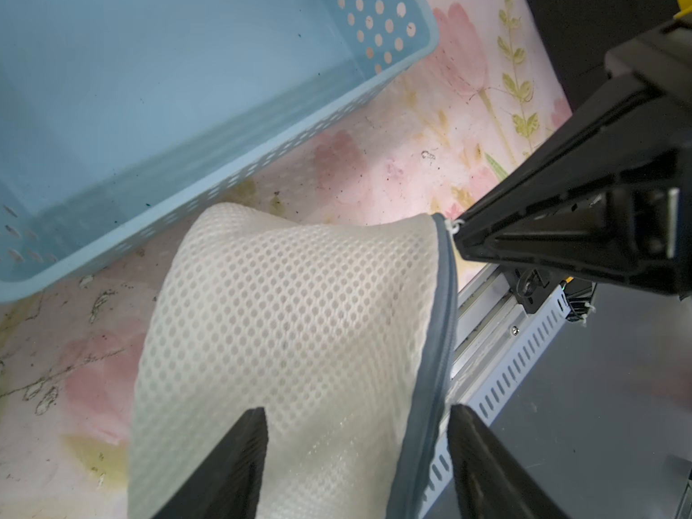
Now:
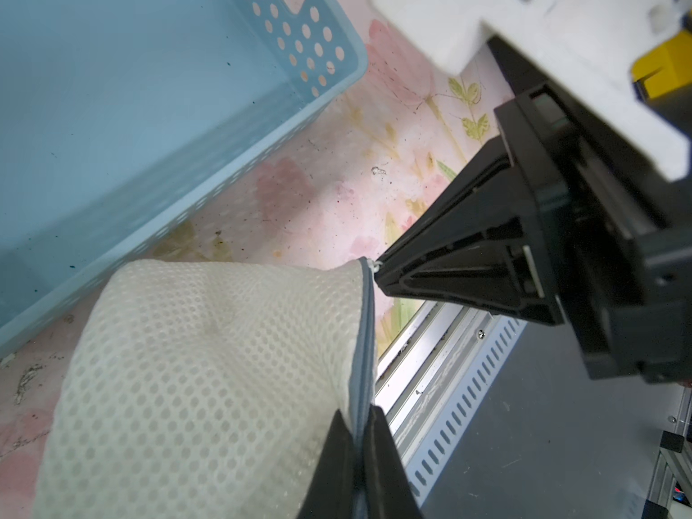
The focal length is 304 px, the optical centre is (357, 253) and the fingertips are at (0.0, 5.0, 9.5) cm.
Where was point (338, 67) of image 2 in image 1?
[407, 43]
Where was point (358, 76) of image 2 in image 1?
[428, 51]
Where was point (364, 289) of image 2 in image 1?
[442, 249]
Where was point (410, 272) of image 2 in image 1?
[497, 232]
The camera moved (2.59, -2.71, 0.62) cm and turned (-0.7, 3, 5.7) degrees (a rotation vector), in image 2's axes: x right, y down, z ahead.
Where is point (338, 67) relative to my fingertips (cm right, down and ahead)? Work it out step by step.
Same point in image 1: (407, 43)
Lens distortion: small
With the camera's turn undone = (407, 43) rotated by (0.7, -3, -5.7) degrees = (370, 35)
Shift in x = 370 - 338 = 32 px
Pixels from centre = 370 - 357 = 13 px
Depth = (focal length * move right - pixels from centre * move ahead) / shift = (304 * 2.59 - 13 * 0.62) / 32 = (787.36 - 8.06) / 32 = 779.3 / 32 = 24.4 cm
Right of the camera: about -1.5 cm
Down from the camera: about -14.0 cm
Offset = (right, down, depth) - fingertips = (-1.5, -14.0, 24.4) - (0.0, 5.0, 9.5) = (-1.5, -19.0, 14.9) cm
Between the fingers? no
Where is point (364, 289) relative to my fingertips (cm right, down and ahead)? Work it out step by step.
Same point in image 1: (442, 249)
Lens distortion: small
With the camera's turn undone = (442, 249) rotated by (0.7, -3, -5.7) degrees = (424, 238)
Shift in x = 424 - 364 = 60 px
Pixels from centre = 424 - 357 = 67 px
Depth = (focal length * move right - pixels from centre * move ahead) / shift = (304 * 2.59 - 67 * 0.62) / 60 = (787.36 - 41.54) / 60 = 745.82 / 60 = 12.4 cm
Right of the camera = (x - centre x) * depth / focal length = (364 - 357) * 12.4 / 304 = 0.3 cm
Down from the camera = (y - centre y) * depth / focal length = (289 - 253) * 12.4 / 304 = 1.5 cm
Offset = (right, down, depth) - fingertips = (0.3, 1.5, 12.4) - (0.0, 5.0, 9.5) = (0.3, -3.5, 2.9) cm
Between the fingers? no
